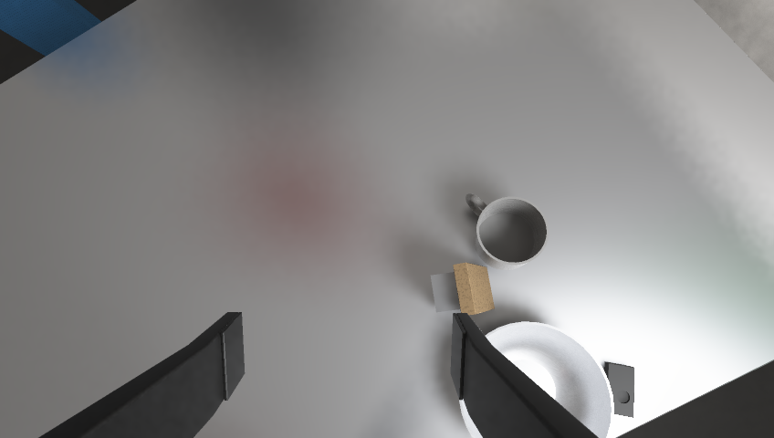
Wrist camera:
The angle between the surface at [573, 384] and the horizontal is 38 deg.
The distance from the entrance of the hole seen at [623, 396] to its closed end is 4 mm.
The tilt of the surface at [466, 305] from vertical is 74 deg.
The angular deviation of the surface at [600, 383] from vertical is 24 deg.
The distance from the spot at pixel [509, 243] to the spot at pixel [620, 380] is 225 mm.
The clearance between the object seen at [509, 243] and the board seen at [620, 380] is 164 mm.
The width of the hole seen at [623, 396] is 16 mm.
